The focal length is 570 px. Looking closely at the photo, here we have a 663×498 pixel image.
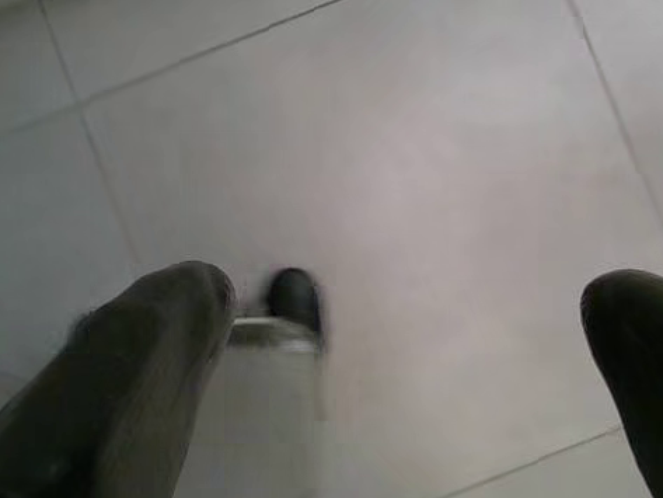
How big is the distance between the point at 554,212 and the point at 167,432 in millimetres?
583

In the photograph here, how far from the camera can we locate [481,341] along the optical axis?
60.6cm

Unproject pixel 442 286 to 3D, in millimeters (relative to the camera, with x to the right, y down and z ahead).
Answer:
(121, 41, 609)

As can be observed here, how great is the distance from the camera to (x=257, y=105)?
62.3 centimetres

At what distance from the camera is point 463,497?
62.6 centimetres

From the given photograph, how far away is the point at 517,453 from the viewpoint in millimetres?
605

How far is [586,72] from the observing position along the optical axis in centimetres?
58.0

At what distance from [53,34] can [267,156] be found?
28.5cm

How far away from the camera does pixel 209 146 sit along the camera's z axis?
0.630 metres

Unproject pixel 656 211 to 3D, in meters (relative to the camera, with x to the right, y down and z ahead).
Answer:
(0.347, -0.040, 0.582)

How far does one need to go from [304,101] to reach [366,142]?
8.2 cm

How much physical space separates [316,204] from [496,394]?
28.6 centimetres

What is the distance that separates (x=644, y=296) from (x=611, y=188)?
1.854ft

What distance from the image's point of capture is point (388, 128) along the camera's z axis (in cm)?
61.1

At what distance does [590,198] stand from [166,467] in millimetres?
600

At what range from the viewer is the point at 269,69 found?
0.619 metres

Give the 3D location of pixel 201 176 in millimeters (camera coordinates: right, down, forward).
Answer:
(-144, -81, 633)

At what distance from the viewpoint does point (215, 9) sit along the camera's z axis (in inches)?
24.42
